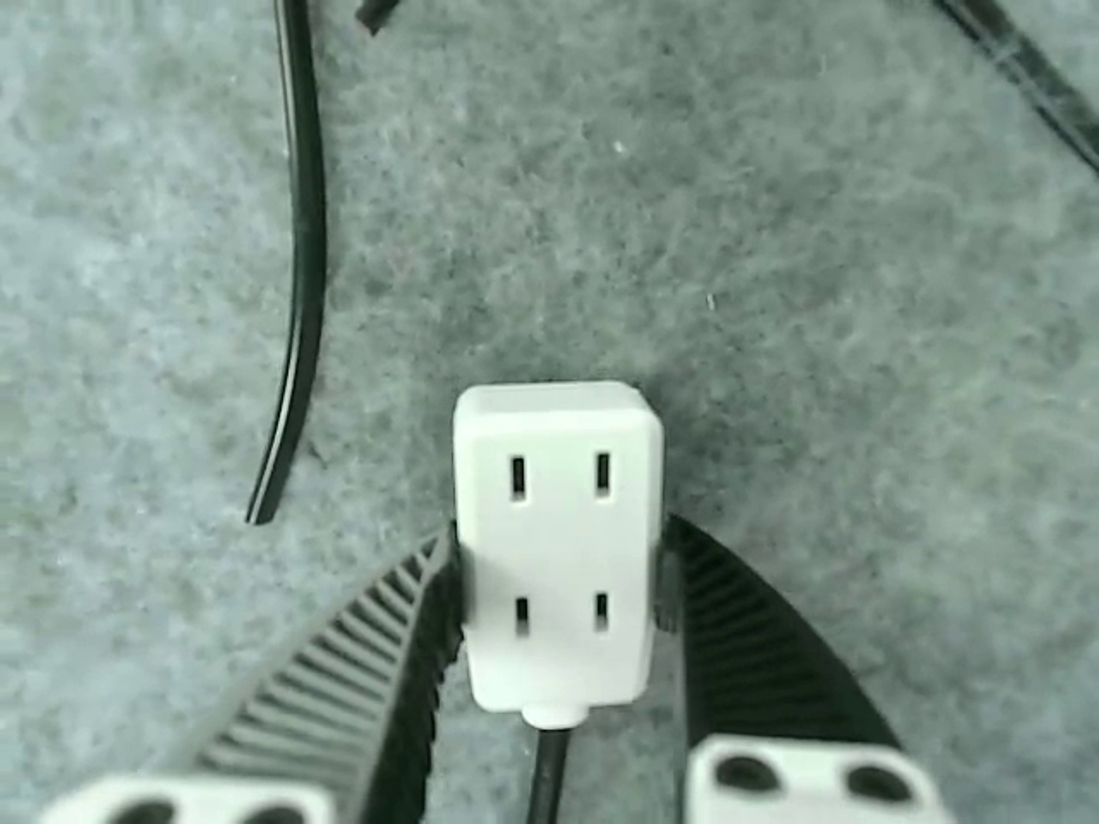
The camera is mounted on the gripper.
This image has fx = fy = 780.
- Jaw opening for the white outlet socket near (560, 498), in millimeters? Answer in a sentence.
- The white outlet socket near (560, 498) is approximately 26 mm in width.
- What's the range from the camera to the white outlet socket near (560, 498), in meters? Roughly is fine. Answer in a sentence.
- From where the picture was taken, the white outlet socket near (560, 498) is about 0.10 m away.
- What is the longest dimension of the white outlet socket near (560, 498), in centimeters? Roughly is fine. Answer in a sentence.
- Lengthwise, the white outlet socket near (560, 498) comes in at around 5 cm.
